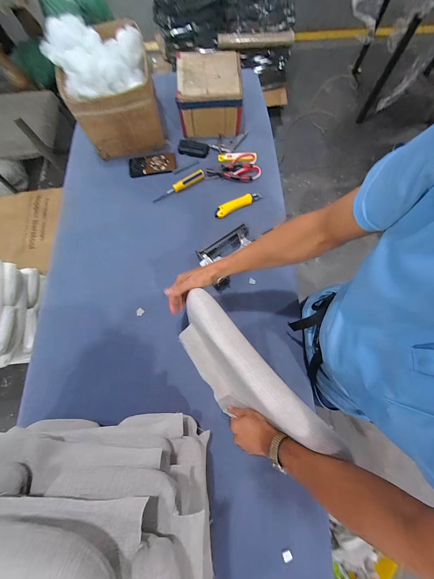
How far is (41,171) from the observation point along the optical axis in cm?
168.4

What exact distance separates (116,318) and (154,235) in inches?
11.12

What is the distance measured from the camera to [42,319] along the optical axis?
0.608 meters

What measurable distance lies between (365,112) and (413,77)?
30.9cm

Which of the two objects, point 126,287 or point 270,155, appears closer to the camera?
point 126,287

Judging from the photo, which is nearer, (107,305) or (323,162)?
(107,305)

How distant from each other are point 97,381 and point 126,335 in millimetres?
132

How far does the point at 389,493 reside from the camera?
0.917ft

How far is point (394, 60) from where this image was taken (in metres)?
1.358

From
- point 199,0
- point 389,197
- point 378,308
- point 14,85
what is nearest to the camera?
point 389,197

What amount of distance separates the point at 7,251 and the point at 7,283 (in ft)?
1.837

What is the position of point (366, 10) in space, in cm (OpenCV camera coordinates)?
(95.2, -177.3, 134.0)

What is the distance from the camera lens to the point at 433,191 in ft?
0.612

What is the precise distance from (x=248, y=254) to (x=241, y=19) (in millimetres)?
2004

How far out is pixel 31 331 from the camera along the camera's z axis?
1.005 meters

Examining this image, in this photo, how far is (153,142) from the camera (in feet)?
2.426

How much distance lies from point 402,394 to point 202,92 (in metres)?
0.923

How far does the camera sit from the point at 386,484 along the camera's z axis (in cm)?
29.2

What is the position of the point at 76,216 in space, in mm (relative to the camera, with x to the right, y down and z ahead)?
(-448, -233, 670)

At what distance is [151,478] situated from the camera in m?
0.273

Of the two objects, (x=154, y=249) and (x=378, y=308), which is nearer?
(x=378, y=308)

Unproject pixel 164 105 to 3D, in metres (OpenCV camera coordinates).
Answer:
(-0.213, -0.741, 0.847)

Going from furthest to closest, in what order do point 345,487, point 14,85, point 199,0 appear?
point 14,85, point 199,0, point 345,487
